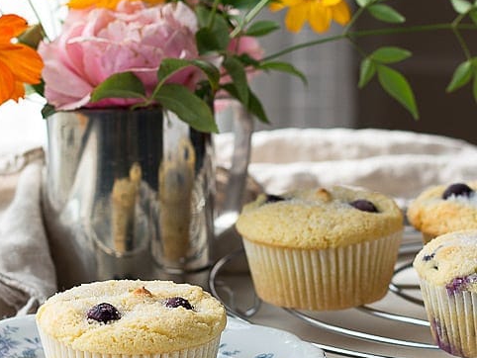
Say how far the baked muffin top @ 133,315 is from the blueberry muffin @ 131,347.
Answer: 18 mm
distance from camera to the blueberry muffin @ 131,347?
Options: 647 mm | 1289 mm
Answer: 647 mm
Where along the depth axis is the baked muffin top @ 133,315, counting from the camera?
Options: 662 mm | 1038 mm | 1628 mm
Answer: 662 mm
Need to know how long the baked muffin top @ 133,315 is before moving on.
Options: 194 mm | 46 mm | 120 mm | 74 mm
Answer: 74 mm
